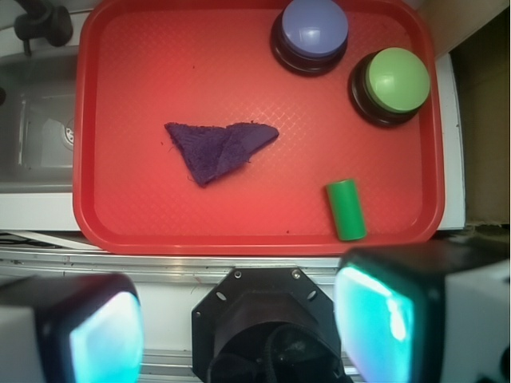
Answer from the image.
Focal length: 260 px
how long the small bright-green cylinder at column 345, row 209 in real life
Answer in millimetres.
63 mm
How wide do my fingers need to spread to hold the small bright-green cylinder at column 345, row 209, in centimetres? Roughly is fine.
3 cm
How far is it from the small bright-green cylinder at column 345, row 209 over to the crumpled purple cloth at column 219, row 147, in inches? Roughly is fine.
6 in
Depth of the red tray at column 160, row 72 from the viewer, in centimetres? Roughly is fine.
29 cm
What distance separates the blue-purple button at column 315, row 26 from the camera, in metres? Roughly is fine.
0.26 m
